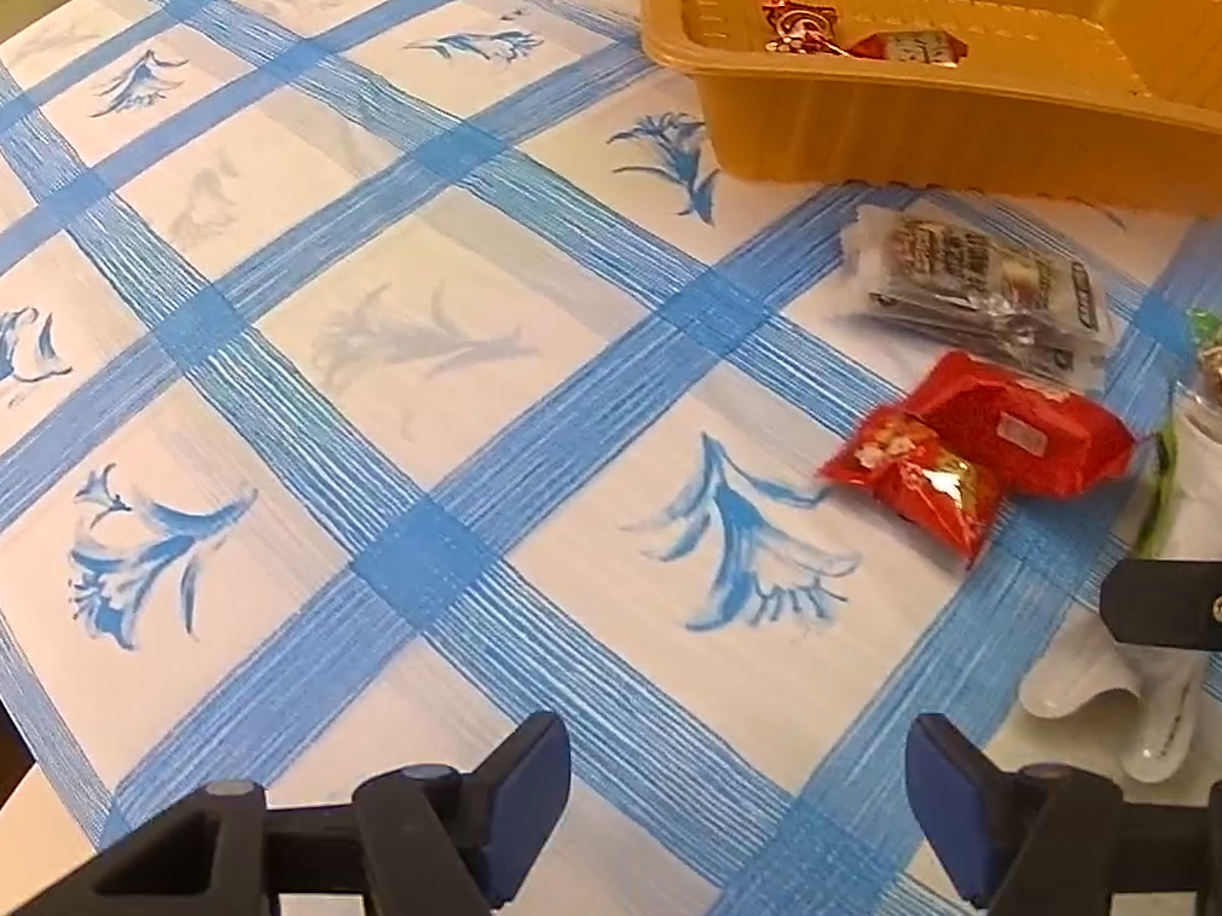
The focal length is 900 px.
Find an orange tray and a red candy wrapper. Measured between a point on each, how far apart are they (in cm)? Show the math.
Orange tray: pixel (1111, 103), depth ~ 25.0 cm
Red candy wrapper: pixel (896, 458), depth ~ 22.4 cm
Difference in the image plane ~ 14.2 cm
Depth difference = 25.0 - 22.4 = 2.6 cm
Total distance = sqrt(difference in the image plane**2 + depth difference**2) = sqrt(14.2**2 + 2.6**2) = 14.4 cm
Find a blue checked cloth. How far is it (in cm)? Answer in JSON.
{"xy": [358, 381], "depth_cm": 23.9}
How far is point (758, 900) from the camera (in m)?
0.179
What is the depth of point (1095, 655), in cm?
20.0
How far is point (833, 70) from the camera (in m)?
0.237
